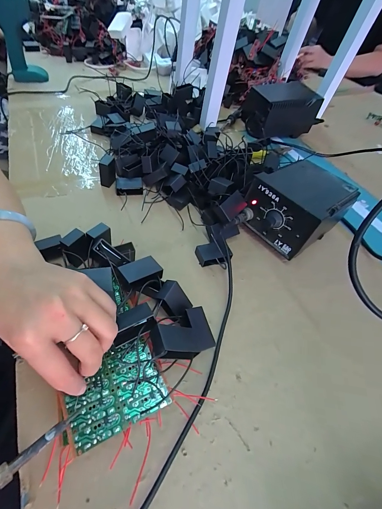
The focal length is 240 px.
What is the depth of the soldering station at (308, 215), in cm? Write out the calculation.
Edge pixels: (323, 168), (263, 240)
Actual size ≈ 14.8 cm
Apparent size = √((323 - 263)² + (240 - 168)²) = 94 px
Depth = focal length · actual size / apparent size = 240 · 14.8 / 94 = 37.8 cm
